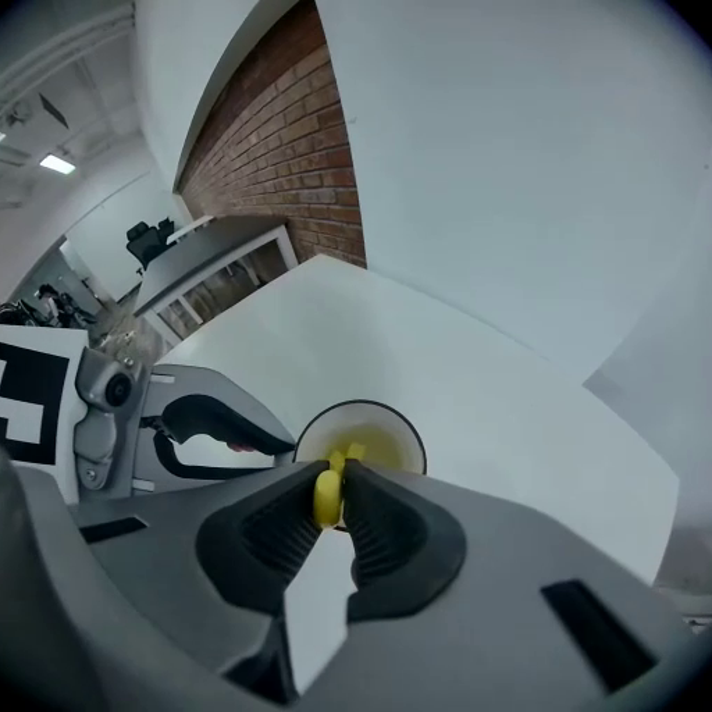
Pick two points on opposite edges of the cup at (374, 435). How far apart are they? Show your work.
Actual span ≈ 7.2 cm
Edges: (306, 428), (421, 440)
Span in pixels = √((421 − 306)² + (440 − 428)²) = 116 px
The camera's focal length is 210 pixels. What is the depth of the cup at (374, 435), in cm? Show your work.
Distance from the camera = focal length × actual span ÷ span in pixels = 210 × 7.2 ÷ 116 = 13.0 cm
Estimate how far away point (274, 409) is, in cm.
25.1
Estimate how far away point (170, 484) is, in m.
0.088
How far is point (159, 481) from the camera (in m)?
0.084
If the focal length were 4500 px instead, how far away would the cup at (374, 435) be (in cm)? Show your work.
Distance from the camera = focal length × actual span ÷ span in pixels = 4500 × 7.2 ÷ 116 = 279.3 cm
